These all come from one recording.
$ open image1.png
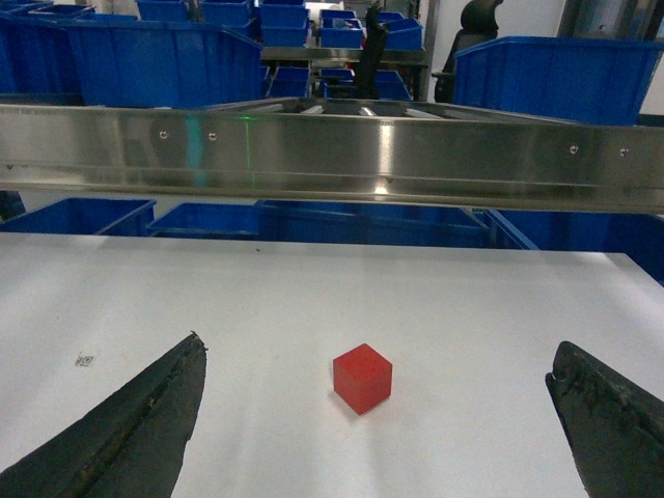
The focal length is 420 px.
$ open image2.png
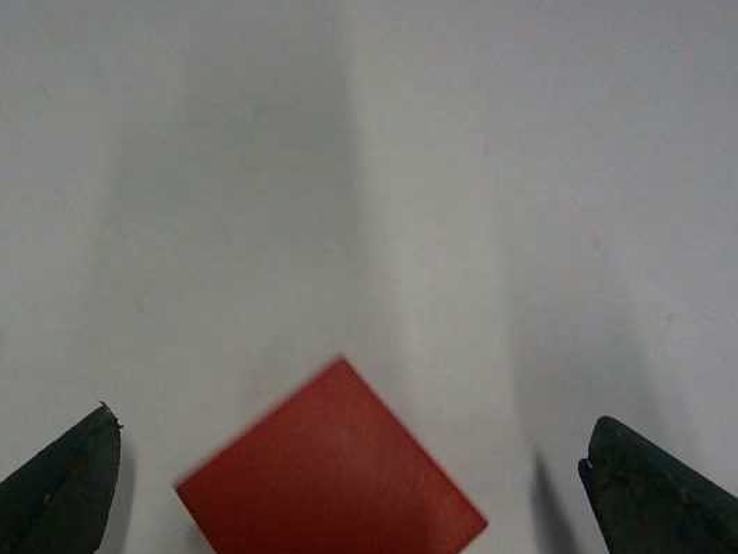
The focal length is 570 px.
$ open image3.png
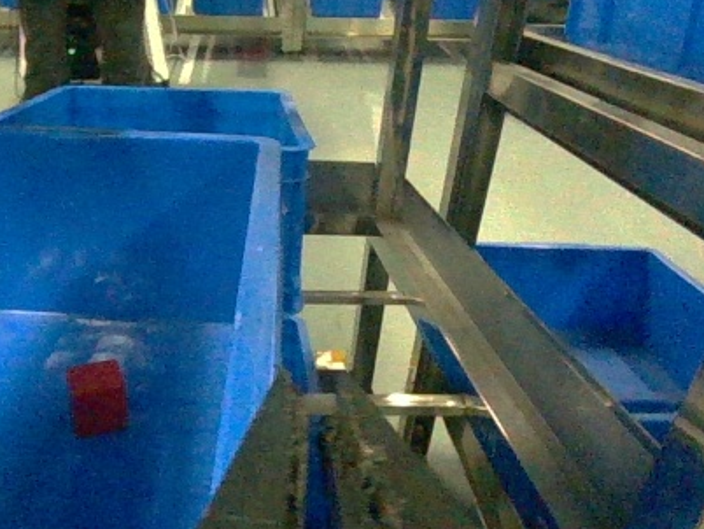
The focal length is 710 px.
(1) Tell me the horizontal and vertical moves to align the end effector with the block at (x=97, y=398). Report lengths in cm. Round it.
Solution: The alignment correction needed for the block at (x=97, y=398) in the gripper's frame is 12 cm to the left and 26 cm down.
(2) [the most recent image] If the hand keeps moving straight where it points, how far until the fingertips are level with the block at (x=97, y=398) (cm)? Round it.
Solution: Along the tool axis, the block at (x=97, y=398) sits beyond the tool tip by 28 cm.
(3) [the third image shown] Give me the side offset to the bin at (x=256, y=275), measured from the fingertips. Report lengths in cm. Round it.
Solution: The lateral shift required before the jaws line up with the bin at (x=256, y=275) is 1 cm to the left.
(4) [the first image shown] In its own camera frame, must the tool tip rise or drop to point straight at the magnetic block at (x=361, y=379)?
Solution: Seen from the hand camera, aiming at the magnetic block at (x=361, y=379) calls for a shift down.
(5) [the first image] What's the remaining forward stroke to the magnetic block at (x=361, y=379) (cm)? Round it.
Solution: Counting only the direction the gripper points, the magnetic block at (x=361, y=379) is ahead of the jaw tips by 16 cm.
